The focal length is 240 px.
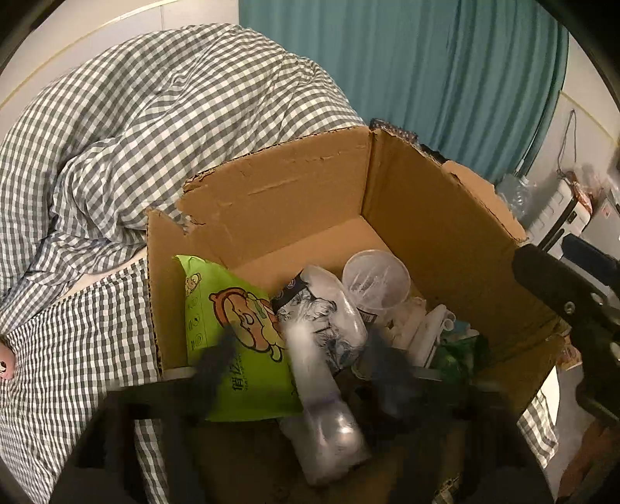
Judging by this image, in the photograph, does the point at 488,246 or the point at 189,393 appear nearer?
the point at 189,393

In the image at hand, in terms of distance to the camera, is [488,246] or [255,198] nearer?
[488,246]

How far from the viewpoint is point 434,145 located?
170.6cm

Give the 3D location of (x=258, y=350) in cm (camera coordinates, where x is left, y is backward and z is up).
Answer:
(2.8, -15.0, -5.6)

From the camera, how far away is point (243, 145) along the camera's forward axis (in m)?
0.288

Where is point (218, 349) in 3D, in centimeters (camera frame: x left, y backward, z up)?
(3.3, -8.8, -3.4)

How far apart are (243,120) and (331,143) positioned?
5.34 inches

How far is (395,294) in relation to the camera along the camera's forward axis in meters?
0.188

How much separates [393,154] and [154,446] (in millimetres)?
431

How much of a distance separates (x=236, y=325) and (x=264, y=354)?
0.027 metres

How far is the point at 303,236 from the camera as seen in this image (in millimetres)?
324

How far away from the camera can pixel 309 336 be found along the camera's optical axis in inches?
6.40

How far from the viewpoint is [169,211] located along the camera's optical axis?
26.2 cm

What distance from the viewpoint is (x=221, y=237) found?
25.9 centimetres

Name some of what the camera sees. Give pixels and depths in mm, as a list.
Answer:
- lime-green cartoon bag (258, 381): 129 mm
- white toothpaste tube (318, 388): 139 mm
- open cardboard box (291, 202): 269 mm
- green snack packet (457, 353): 148 mm

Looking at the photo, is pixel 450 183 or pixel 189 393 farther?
pixel 450 183

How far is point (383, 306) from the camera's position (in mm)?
185

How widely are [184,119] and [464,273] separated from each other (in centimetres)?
35.4
